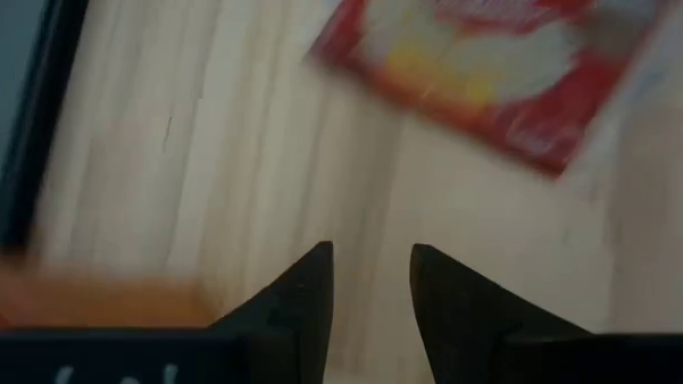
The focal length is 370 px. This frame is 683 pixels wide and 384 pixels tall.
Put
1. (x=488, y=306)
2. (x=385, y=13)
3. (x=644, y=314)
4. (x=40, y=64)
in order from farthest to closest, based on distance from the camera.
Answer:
(x=40, y=64) → (x=385, y=13) → (x=644, y=314) → (x=488, y=306)

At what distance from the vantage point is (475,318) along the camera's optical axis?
2.60 inches

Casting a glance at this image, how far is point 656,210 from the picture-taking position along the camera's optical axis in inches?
6.63

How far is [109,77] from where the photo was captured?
27.8cm

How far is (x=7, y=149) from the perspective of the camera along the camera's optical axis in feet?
0.923

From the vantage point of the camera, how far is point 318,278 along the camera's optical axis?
0.260 ft

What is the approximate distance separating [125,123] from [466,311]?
277 mm

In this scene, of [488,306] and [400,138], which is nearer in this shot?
[488,306]

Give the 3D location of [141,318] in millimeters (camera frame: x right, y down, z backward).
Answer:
(-109, 69, -199)

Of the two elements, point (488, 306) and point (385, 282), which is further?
point (385, 282)

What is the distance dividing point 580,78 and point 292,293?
0.624 ft

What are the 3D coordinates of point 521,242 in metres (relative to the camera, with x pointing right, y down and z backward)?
(0.090, 0.025, -0.182)

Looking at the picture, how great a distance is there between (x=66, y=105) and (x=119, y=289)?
0.165 m

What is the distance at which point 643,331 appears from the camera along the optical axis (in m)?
0.162

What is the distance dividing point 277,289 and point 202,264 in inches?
6.90

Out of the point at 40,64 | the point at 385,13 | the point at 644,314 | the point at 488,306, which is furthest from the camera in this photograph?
the point at 40,64

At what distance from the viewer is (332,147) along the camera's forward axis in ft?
0.718

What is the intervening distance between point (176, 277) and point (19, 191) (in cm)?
15.7

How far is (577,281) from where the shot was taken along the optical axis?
6.80 inches

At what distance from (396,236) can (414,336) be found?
0.053 meters

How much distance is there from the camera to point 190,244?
23.5cm

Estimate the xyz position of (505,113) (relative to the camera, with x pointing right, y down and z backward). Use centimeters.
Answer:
(8.6, -4.1, -19.2)
